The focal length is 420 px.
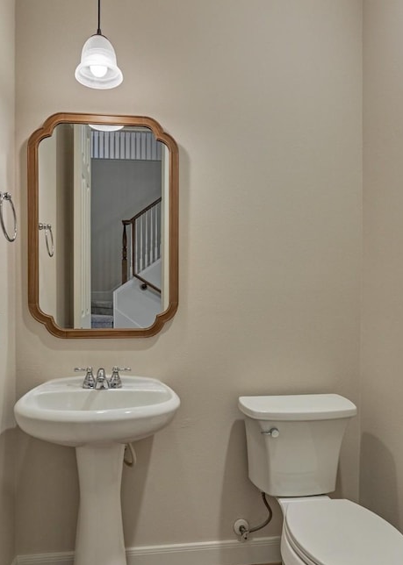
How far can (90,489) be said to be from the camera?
1.45m

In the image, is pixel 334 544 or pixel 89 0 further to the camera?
pixel 89 0

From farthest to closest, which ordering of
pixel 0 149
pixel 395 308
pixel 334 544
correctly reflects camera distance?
pixel 395 308 → pixel 0 149 → pixel 334 544

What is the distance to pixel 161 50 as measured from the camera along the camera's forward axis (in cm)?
179

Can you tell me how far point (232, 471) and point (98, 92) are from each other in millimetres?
1716

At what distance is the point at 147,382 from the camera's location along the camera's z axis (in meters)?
1.69

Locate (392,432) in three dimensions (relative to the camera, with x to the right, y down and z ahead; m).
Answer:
(0.77, 0.61, 1.74)

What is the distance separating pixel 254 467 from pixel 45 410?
91 cm

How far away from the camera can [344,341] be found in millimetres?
1949

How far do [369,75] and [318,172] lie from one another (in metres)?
0.48

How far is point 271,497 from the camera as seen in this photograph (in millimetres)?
1825

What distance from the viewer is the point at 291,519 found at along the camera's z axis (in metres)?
1.39

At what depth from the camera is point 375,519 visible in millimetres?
1409

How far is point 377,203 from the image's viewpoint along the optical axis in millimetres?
1874

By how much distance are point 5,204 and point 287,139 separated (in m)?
1.22

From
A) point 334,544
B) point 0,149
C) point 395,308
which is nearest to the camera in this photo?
point 334,544

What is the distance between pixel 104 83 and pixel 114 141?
25 centimetres

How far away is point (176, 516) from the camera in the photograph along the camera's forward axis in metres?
1.78

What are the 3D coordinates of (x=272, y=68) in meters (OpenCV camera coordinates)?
(0.31, -0.94, 1.90)

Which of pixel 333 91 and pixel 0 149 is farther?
pixel 333 91

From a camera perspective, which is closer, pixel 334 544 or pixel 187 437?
pixel 334 544

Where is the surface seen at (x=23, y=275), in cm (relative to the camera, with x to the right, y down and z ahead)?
(-74, -3, 169)

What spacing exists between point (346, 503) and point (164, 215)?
130cm
